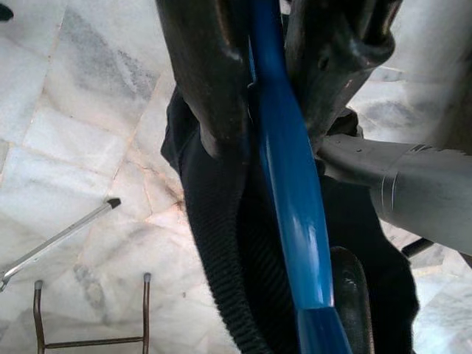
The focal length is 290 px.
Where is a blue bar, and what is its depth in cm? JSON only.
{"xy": [287, 184], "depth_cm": 6.4}
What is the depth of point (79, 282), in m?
1.063
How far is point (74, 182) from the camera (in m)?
0.854
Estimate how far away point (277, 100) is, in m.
0.065
